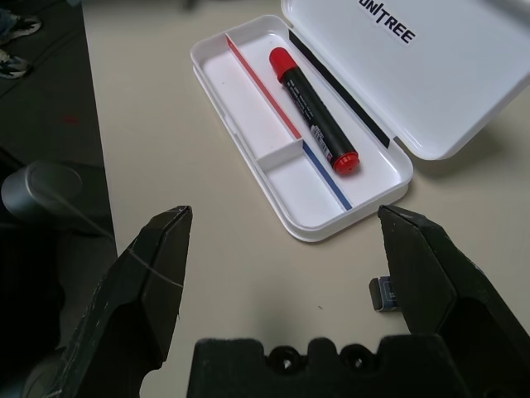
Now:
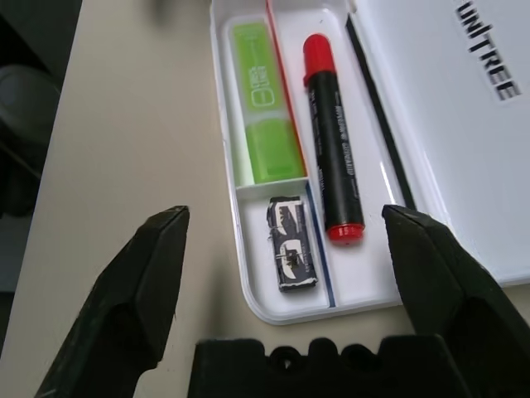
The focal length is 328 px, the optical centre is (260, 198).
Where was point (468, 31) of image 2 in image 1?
[370, 11]
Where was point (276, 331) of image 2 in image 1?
[318, 244]
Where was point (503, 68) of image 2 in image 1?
[400, 24]
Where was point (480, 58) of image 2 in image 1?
[385, 24]
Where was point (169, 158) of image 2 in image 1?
[198, 161]
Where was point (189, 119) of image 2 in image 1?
[202, 132]
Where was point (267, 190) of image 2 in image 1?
[277, 155]
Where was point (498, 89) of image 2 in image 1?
[403, 38]
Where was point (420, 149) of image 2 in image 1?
[371, 96]
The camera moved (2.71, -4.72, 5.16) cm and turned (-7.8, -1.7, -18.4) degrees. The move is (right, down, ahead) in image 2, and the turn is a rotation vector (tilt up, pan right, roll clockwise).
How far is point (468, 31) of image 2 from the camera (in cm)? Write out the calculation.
Match in image 1: (370, 11)
Lens distortion: small
With the camera's turn undone = (370, 11) rotated by (7.8, 1.7, 18.4) degrees = (457, -3)
Shift in y = -3 - 31 = -34 px
Pixels from centre = -3 - 198 = -201 px
Depth = (focal length * move down - pixels from centre * move ahead) / shift = (328 * (-4.72) - (-201) * 5.16) / (-34) = (-1548.16 - (-1037.16)) / (-34) = -511 / (-34) = 15.0 cm
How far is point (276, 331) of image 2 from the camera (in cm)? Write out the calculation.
Match in image 1: (318, 244)
Lens distortion: small
With the camera's turn undone = (318, 244) rotated by (7.8, 1.7, 18.4) degrees = (317, 217)
Shift in y = 217 - 331 = -114 px
Pixels from centre = 217 - 198 = 19 px
Depth = (focal length * move down - pixels from centre * move ahead) / shift = (328 * (-4.72) - 19 * 5.16) / (-114) = (-1548.16 - 98.04) / (-114) = -1646.2 / (-114) = 14.4 cm
